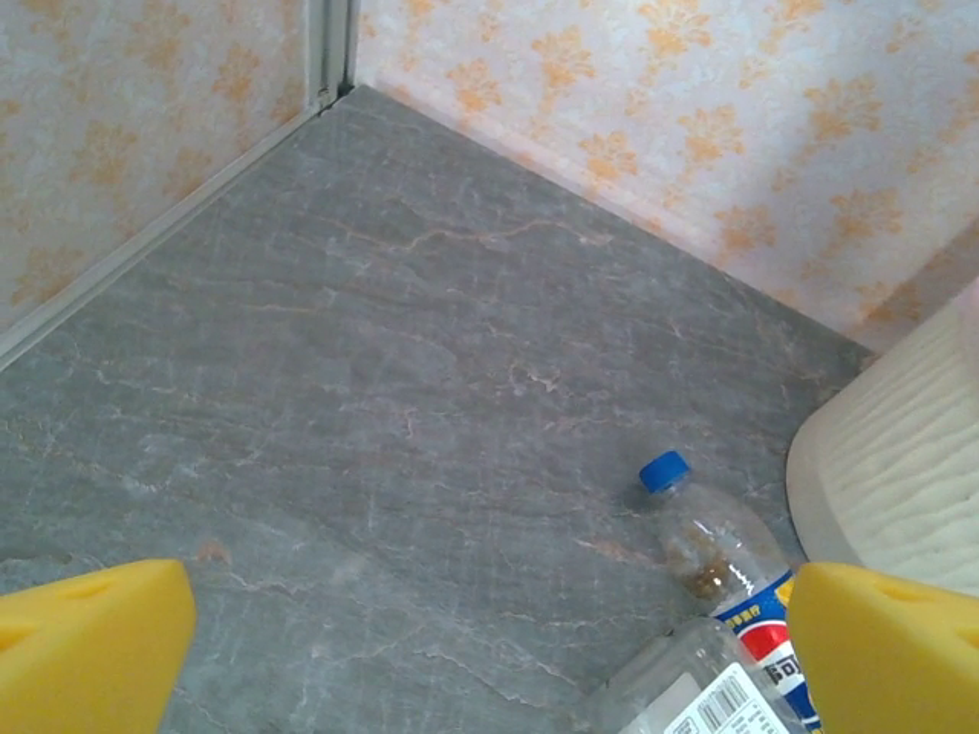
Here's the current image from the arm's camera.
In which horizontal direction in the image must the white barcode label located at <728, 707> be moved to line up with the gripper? left
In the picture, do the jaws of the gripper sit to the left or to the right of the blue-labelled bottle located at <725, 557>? left
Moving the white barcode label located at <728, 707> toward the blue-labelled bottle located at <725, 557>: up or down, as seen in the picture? up
